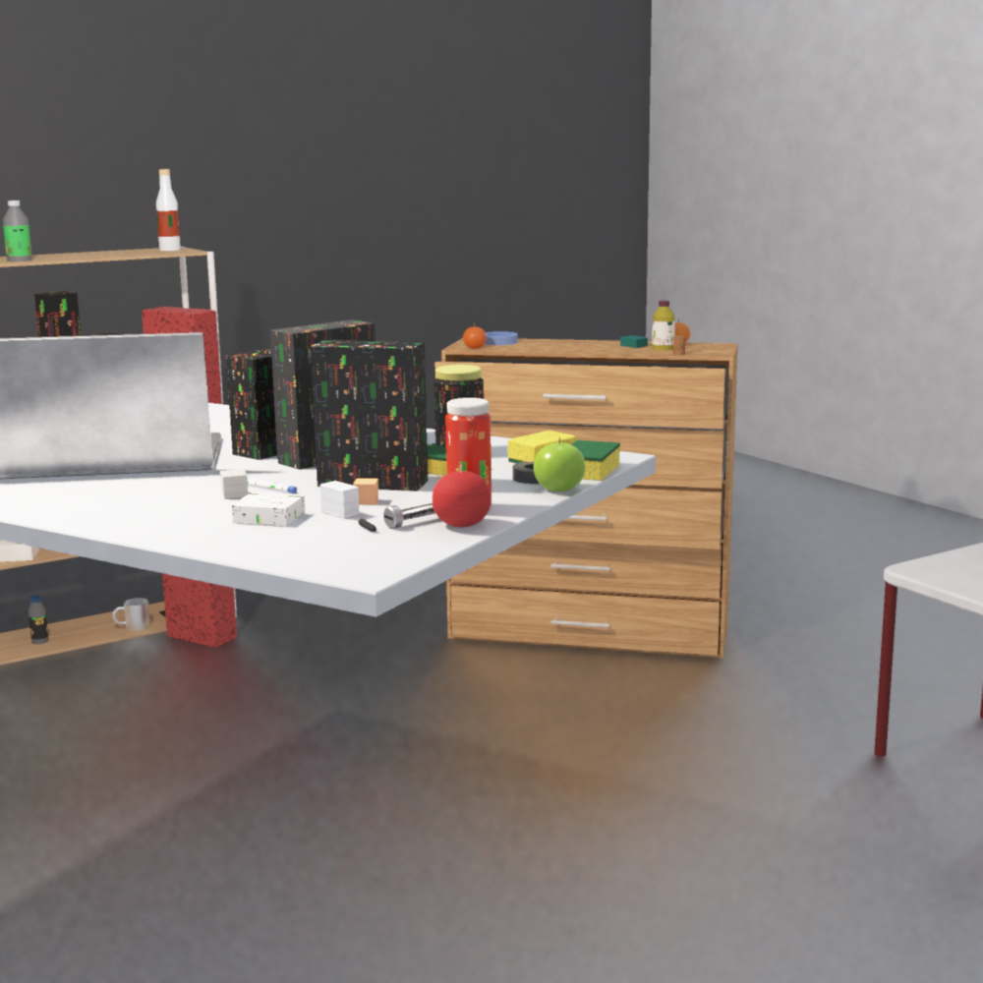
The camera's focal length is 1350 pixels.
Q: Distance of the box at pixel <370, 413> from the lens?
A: ~1.99 m
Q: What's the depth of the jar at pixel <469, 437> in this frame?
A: ~1.85 m
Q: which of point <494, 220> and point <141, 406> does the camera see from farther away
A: point <494, 220>
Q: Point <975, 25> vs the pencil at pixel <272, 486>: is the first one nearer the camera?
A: nope
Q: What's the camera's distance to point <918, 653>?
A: ~3.83 m
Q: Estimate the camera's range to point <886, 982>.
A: ~2.35 m
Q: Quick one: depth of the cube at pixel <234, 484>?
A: ~1.97 m
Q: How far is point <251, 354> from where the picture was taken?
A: ~2.21 m
